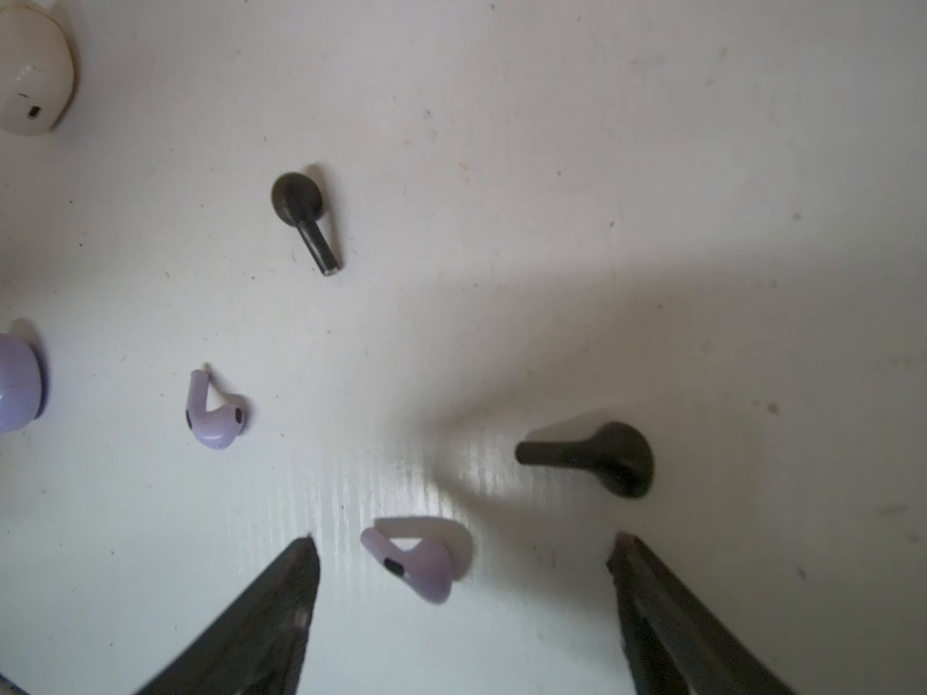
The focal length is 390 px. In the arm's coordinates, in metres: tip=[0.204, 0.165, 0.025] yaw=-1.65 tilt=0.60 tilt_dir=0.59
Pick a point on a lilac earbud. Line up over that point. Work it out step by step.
Lilac earbud: at (413, 559)
Going straight down, the gripper lands at: (488, 523)
Gap right in the picture ≈ -0.018 m
Gap up in the picture ≈ -0.008 m
Picture right, in the arm's axes = (cos(yaw), sin(yaw)) = (cos(-1.65), sin(-1.65)) = (-0.079, -0.997)
Picture up, in the arm's axes = (-sin(yaw), cos(yaw)) = (0.997, -0.079)
Move = gap right × picture right + gap up × picture up = -0.018 × (-0.079, -0.997) + (-0.008) × (0.997, -0.079) = (-0.007, 0.019) m
Goal = tip + move = (0.204, 0.165) + (-0.007, 0.019) = (0.197, 0.184) m
Distance to move = √((-0.007)² + 0.019²) = 0.02025 m
Lined up before the move (within 0.02 m)? 0.02025 ≥ 0.02, so no
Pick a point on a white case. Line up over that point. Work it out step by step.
White case: at (22, 73)
Going straight down, the gripper lands at: (488, 523)
Gap right in the picture ≈ -0.206 m
Gap up in the picture ≈ 0.159 m
Picture right, in the arm's axes = (cos(yaw), sin(yaw)) = (cos(-1.65), sin(-1.65)) = (-0.079, -0.997)
Picture up, in the arm's axes = (-sin(yaw), cos(yaw)) = (0.997, -0.079)
Move = gap right × picture right + gap up × picture up = -0.206 × (-0.079, -0.997) + 0.159 × (0.997, -0.079) = (0.175, 0.193) m
Goal = tip + move = (0.204, 0.165) + (0.175, 0.193) = (0.379, 0.358) m
Distance to move = √(0.175² + 0.193²) = 0.261 m
Lined up before the move (within 0.02 m)? 0.261 ≥ 0.02, so no
